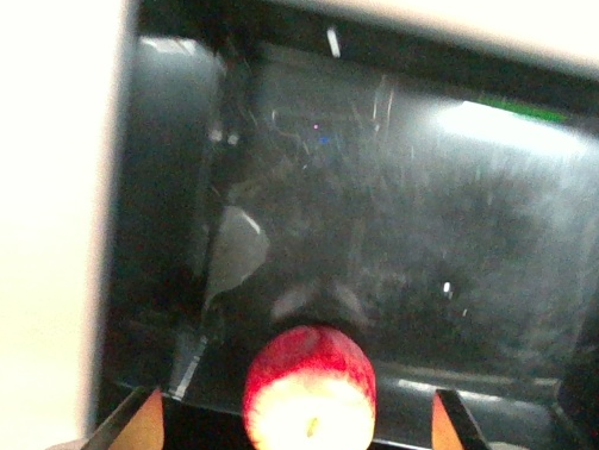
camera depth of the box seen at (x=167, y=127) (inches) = 8
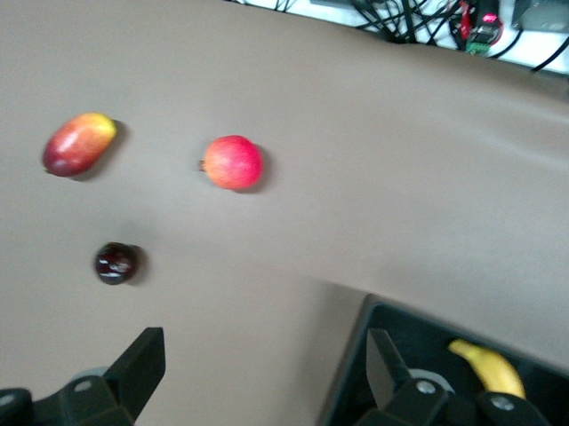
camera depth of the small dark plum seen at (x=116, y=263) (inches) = 19
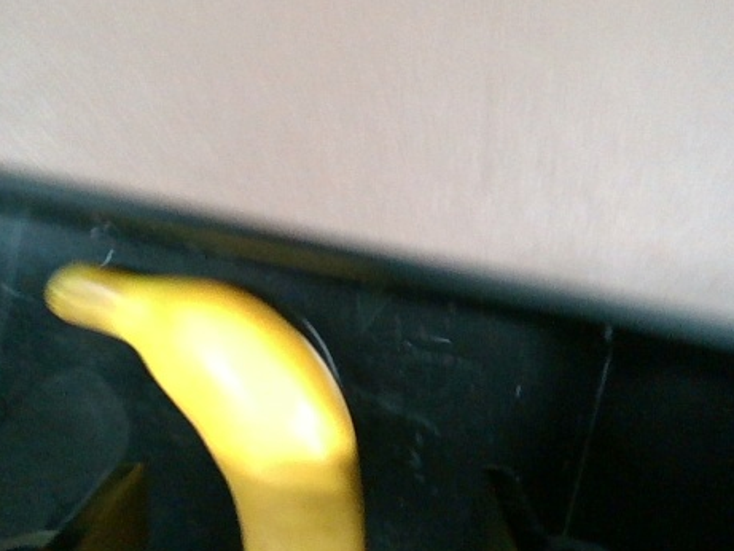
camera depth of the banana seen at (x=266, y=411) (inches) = 6
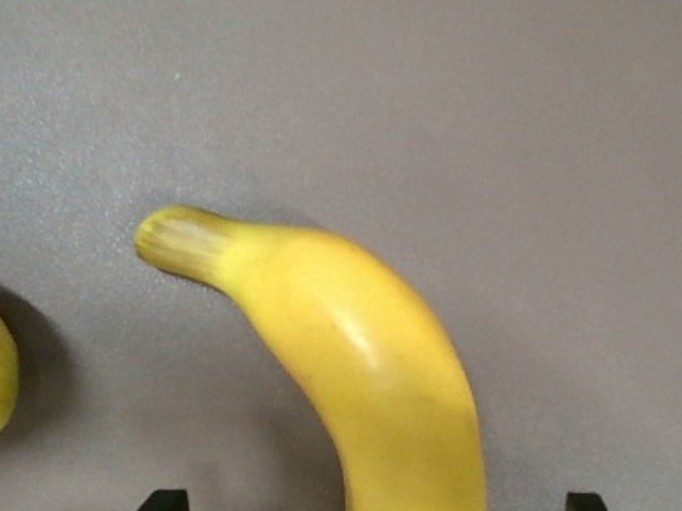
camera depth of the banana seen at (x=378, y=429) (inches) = 6
